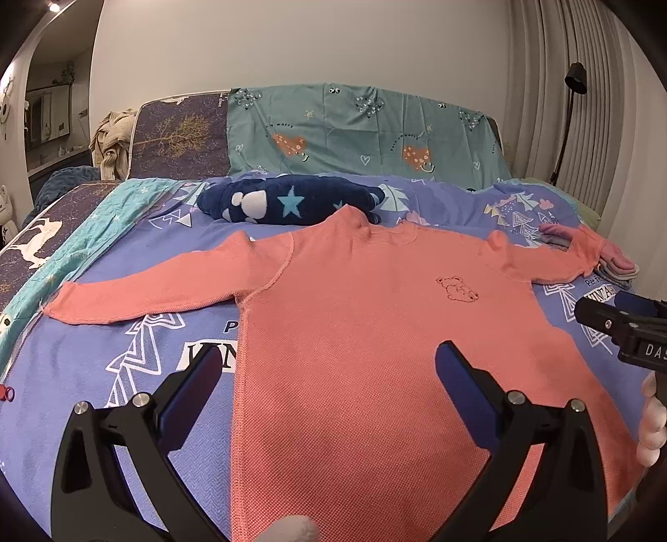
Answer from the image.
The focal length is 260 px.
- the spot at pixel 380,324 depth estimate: 10 inches
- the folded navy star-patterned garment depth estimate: 18 inches
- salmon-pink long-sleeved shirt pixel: 354,325
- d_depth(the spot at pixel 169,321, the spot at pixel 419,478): 5 inches
